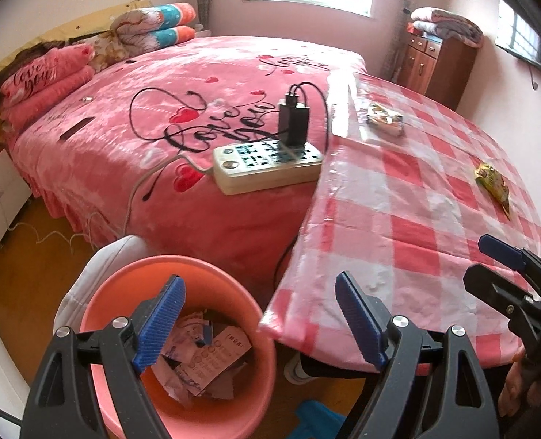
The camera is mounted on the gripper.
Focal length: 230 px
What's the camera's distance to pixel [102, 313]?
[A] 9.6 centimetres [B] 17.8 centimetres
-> B
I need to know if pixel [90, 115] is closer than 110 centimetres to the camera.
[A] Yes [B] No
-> A
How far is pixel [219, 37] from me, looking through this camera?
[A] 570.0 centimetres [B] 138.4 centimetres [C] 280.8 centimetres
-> B
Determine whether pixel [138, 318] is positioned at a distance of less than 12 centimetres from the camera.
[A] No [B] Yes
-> B
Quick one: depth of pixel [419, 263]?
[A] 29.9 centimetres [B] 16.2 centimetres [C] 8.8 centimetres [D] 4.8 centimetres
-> B
